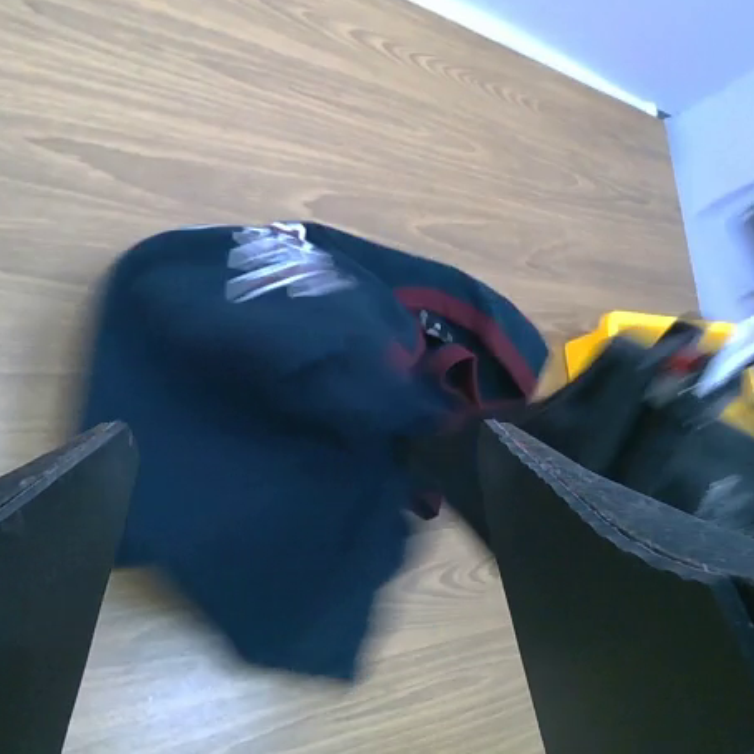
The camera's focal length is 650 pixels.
Operator: Please report the left/right offset of the cloth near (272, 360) from the gripper.
Robot: left 2.7 centimeters
Operator: how far do I still have to push forward to be even with the cloth
Robot: 15.8 centimeters
